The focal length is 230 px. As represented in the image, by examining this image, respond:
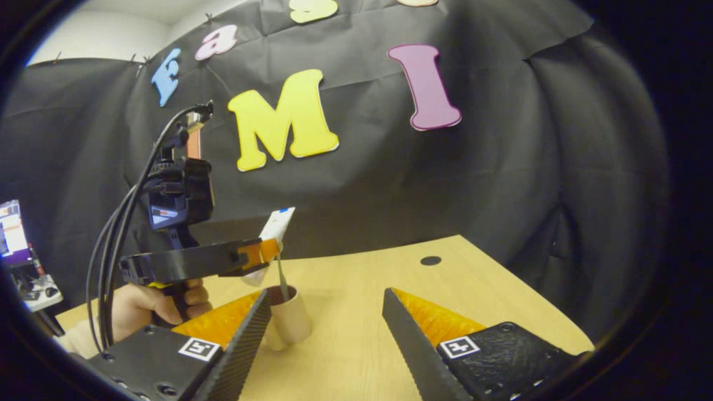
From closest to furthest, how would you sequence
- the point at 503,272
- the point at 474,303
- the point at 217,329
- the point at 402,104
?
the point at 217,329, the point at 474,303, the point at 503,272, the point at 402,104

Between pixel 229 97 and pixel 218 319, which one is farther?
pixel 229 97

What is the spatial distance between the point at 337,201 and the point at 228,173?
0.396 m

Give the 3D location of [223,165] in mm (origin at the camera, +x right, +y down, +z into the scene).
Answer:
(-458, -138, 681)

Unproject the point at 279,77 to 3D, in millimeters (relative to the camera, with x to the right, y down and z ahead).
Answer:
(-246, -469, 628)

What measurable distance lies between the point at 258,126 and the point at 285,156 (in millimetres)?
157

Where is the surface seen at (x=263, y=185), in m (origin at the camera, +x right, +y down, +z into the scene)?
(-0.290, -0.051, 0.670)

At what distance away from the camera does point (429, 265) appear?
1.687 feet

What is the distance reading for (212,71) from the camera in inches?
25.81

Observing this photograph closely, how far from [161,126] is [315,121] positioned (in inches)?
30.46

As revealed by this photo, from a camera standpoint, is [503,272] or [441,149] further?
[441,149]

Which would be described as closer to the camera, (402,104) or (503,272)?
(503,272)

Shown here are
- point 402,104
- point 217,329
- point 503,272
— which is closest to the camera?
point 217,329

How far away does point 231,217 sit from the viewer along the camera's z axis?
685 millimetres

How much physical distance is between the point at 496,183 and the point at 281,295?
636 millimetres

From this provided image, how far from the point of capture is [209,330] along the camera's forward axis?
77 millimetres

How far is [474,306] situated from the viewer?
0.313 m

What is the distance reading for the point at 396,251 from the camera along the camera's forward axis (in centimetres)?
64.7

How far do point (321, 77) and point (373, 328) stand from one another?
741 mm

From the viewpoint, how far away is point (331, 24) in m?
0.587

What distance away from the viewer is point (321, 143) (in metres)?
0.633

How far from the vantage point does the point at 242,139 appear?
2.188ft

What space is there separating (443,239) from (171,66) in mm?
1521
